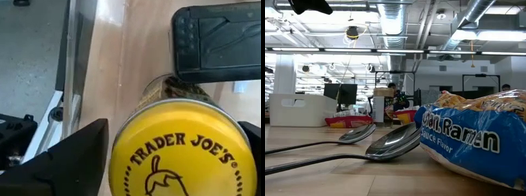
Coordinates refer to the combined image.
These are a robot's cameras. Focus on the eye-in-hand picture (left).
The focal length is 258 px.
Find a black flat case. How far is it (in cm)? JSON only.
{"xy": [243, 39], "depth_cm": 10.0}
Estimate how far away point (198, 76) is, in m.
0.103
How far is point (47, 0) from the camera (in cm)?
102.7
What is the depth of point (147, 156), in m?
0.078
